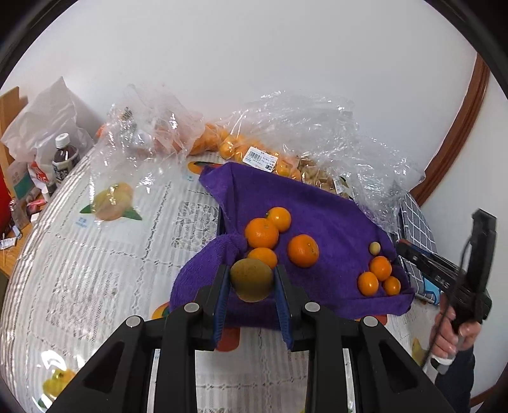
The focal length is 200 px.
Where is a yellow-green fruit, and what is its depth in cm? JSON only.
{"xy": [251, 275], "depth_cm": 11.8}
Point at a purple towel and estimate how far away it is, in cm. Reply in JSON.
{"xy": [244, 191], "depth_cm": 29.0}
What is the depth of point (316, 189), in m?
0.328
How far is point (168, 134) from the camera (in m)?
0.250
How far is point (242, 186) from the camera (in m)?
0.289
